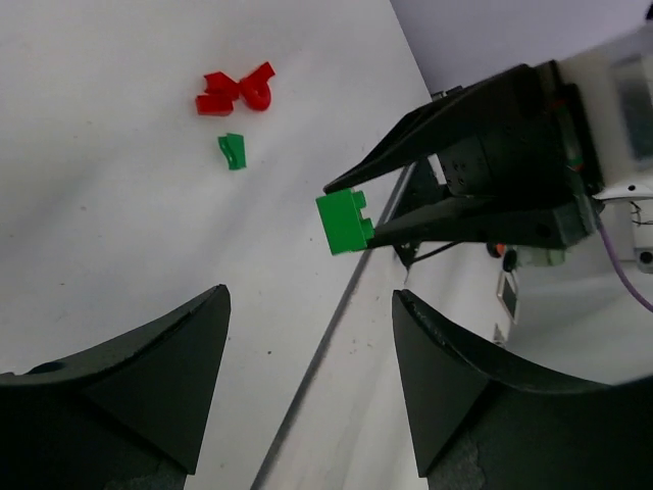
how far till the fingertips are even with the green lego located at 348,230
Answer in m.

approximately 0.060 meters

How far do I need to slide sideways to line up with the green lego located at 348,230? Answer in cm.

right: 1.7 centimeters

